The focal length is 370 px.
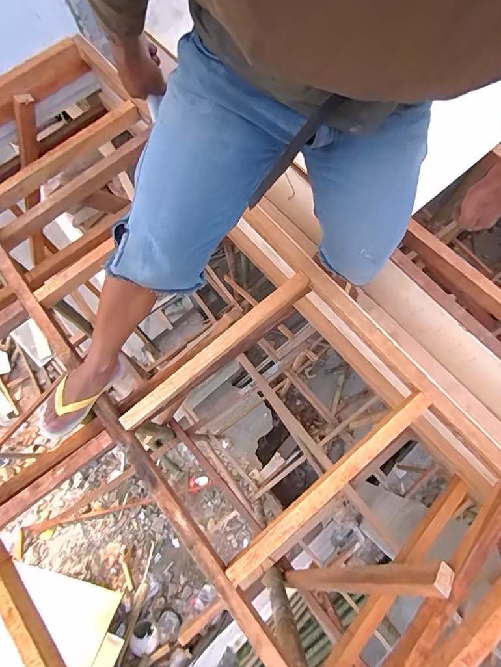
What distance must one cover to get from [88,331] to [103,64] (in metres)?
1.21

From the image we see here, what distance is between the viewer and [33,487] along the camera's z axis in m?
0.91

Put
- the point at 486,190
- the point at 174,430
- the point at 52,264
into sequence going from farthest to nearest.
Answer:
the point at 174,430
the point at 52,264
the point at 486,190

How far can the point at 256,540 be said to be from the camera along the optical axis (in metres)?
0.86

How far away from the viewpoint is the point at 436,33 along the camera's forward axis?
214 millimetres

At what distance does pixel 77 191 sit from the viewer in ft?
3.93

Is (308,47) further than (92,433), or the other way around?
(92,433)

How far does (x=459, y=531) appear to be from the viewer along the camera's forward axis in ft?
3.41

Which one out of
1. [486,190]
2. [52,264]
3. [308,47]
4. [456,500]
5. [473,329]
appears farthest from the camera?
[52,264]

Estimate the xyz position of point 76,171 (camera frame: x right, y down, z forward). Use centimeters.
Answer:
(-58.0, -54.1, 120.7)

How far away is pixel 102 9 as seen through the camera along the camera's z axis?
1.449 ft

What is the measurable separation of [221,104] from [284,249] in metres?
0.57

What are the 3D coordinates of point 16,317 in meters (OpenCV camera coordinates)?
(-0.658, -0.047, 1.034)

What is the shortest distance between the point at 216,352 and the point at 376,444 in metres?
0.45

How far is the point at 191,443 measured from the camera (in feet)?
6.41

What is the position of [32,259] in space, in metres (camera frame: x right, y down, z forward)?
(-1.172, -0.405, 1.969)

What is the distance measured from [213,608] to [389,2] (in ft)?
7.04

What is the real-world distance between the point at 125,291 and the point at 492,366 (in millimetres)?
985

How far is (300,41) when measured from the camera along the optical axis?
24.0 cm

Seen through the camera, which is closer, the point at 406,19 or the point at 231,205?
the point at 406,19

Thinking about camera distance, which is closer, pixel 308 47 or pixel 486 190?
pixel 308 47

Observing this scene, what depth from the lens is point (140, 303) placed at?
779 millimetres

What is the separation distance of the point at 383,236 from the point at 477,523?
745 mm
